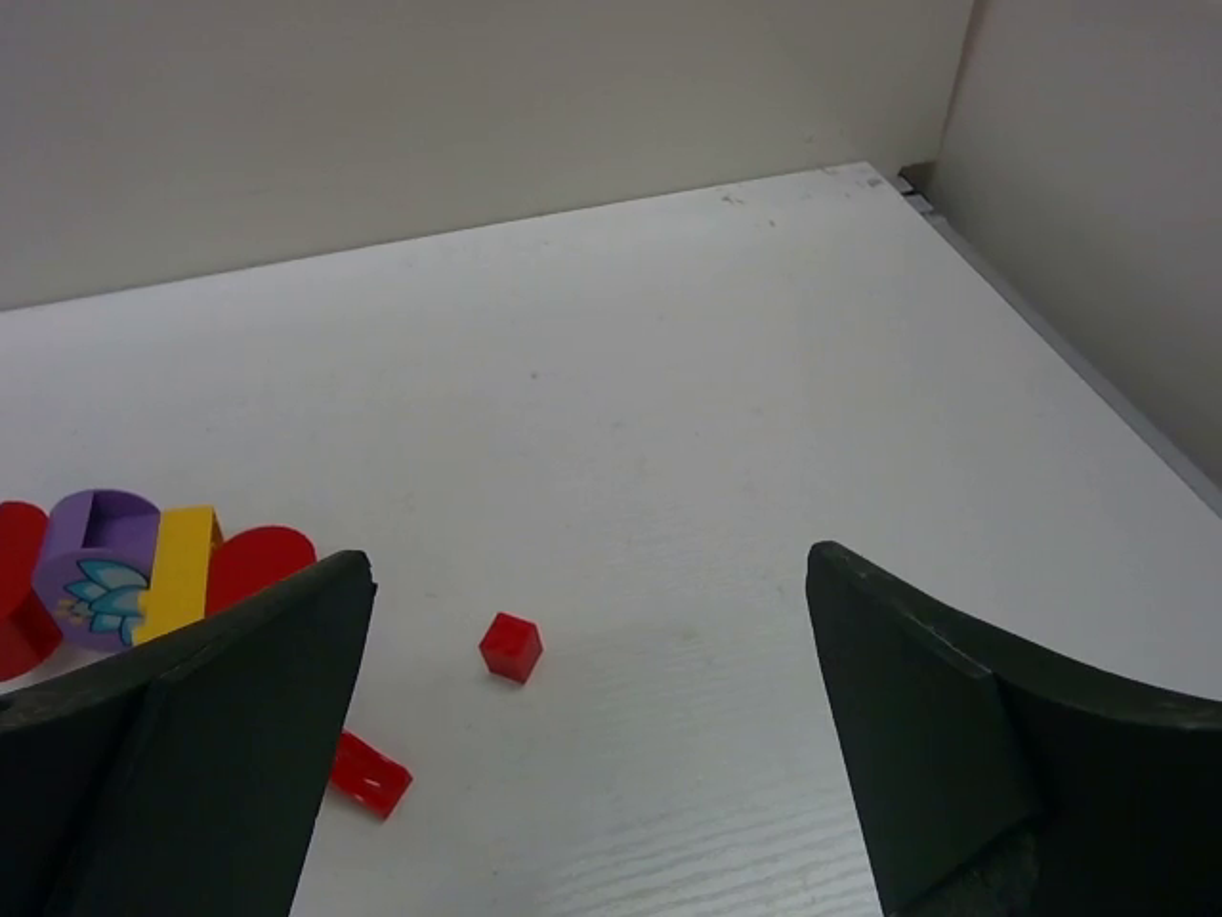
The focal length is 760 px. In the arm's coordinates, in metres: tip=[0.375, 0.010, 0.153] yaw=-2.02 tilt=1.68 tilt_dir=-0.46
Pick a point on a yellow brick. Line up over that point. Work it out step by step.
Yellow brick: pixel (188, 533)
Spot straight below the gripper: (641, 828)
Offset right in the picture ≈ -0.170 m
Offset up in the picture ≈ 0.098 m
Picture right, in the arm's axes = (cos(yaw), sin(yaw)) = (cos(-2.02), sin(-2.02)) = (-0.434, -0.901)
Picture up, in the arm's axes = (-sin(yaw), cos(yaw)) = (0.901, -0.434)
Move = offset right × picture right + offset up × picture up = -0.170 × (-0.434, -0.901) + 0.098 × (0.901, -0.434) = (0.162, 0.111) m
Target = tip + move = (0.375, 0.010) + (0.162, 0.111) = (0.537, 0.121) m
Distance to move = √(0.162² + 0.111²) = 0.196 m
Lined up before moving (within 0.02 m)? 0.196 ≥ 0.02, so no
